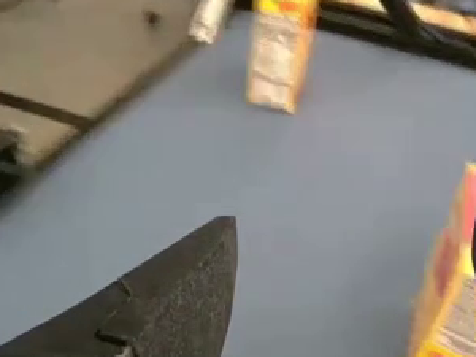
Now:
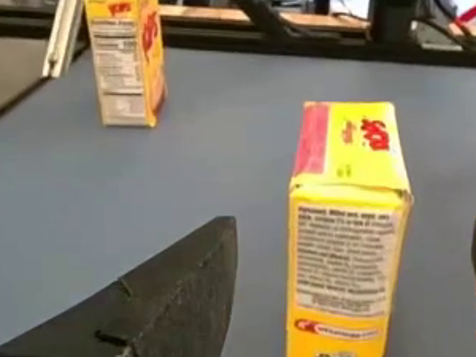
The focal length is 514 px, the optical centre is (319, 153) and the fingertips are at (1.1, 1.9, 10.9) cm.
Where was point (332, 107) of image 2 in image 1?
out of view
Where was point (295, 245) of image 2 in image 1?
[450, 301]
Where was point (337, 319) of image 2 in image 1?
out of view
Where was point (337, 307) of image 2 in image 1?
[469, 353]
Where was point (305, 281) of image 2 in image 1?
[448, 327]
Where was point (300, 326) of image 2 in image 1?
out of view
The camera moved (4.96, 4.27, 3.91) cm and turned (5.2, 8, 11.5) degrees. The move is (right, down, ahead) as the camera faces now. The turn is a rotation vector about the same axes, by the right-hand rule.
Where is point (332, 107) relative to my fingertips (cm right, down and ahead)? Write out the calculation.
Same point in image 1: out of view, so can't triangulate
Estimated depth ≈ 22.6 cm
Right of the camera = (x - centre x) * depth / focal length = (332 - 319) * 22.6 / 514 = 0.6 cm
Down from the camera = (y - centre y) * depth / focal length = (107 - 153) * 22.6 / 514 = -2.0 cm
Offset = (right, down, depth) - fingertips = (0.6, -2.0, 22.6) - (1.1, 1.9, 10.9) = (-0.5, -3.9, 11.7) cm
Between the fingers? no
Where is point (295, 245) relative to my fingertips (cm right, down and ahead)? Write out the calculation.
Same point in image 1: (450, 301)
Lens distortion: small
Corrected for the turn = (450, 301) rotated by (-5.2, -8, -11.5) degrees = (410, 325)
Disparity in x = 410 - 295 = 115 px
Pixels from centre = 410 - 319 = 91 px
Depth = (focal length * move right - pixels from centre * move ahead) / disparity = (514 * 4.96 - 91 * 3.91) / 115 = (2549.44 - 355.81) / 115 = 2193.63 / 115 = 19.1 cm
Right of the camera = (x - centre x) * depth / focal length = (295 - 319) * 19.1 / 514 = -0.9 cm
Down from the camera = (y - centre y) * depth / focal length = (245 - 153) * 19.1 / 514 = 3.4 cm
Offset = (right, down, depth) - fingertips = (-0.9, 3.4, 19.1) - (1.1, 1.9, 10.9) = (-2.0, 1.5, 8.2) cm
Between the fingers? no
